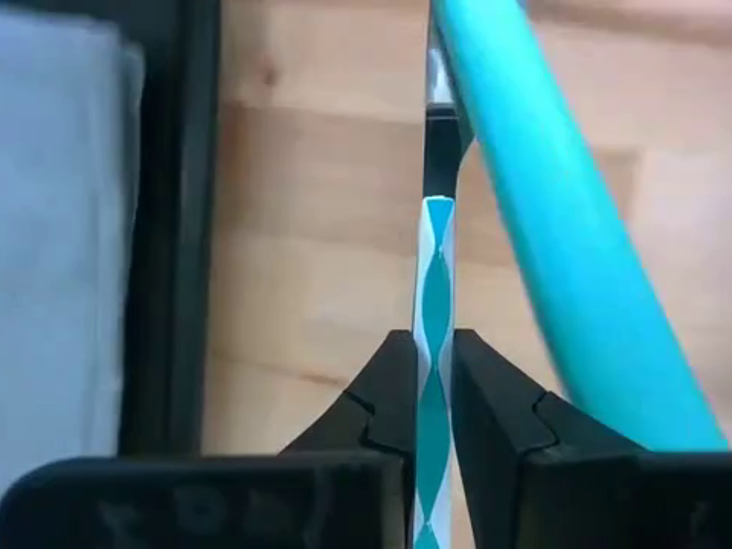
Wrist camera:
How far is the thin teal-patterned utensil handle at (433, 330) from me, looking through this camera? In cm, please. Looks like 9.6 cm.
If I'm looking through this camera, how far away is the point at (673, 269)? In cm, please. That's 16.3 cm.
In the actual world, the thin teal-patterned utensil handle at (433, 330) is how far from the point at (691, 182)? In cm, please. roughly 11.9 cm
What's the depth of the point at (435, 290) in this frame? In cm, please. It's 9.6 cm away.
